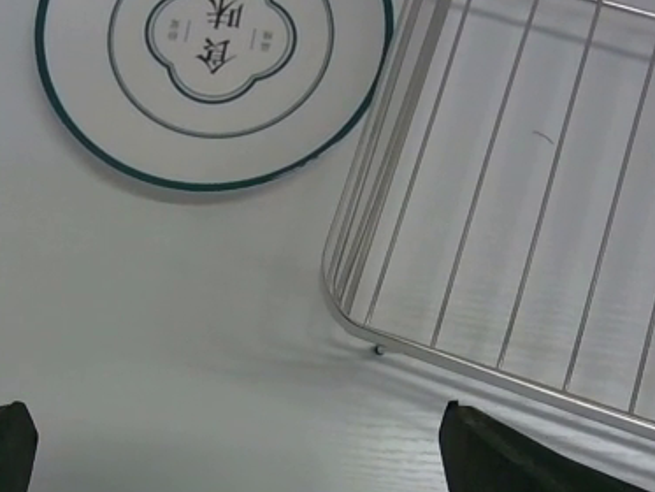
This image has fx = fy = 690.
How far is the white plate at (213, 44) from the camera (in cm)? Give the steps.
Real span: about 18.2 cm
Edge pixels: (37, 52), (385, 52)
Span in pixels = 385 - 37 = 348 px
Depth = focal length * real span / span in pixels = 690 * 18.2 / 348 = 36.1 cm
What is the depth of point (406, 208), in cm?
33.8
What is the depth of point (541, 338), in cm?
32.2
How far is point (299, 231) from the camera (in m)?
0.337
